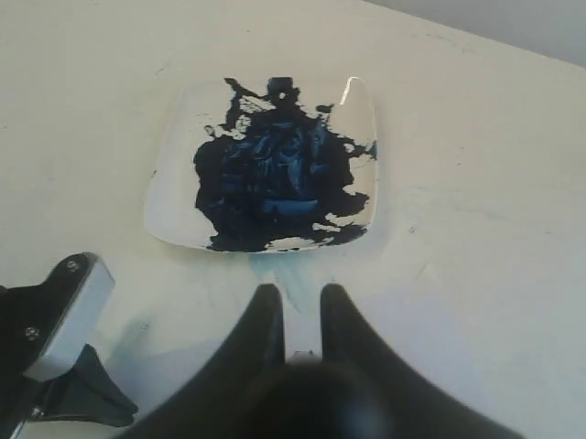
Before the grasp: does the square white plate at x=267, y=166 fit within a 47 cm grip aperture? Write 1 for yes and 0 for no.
1
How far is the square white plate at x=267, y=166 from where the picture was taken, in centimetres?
50.1
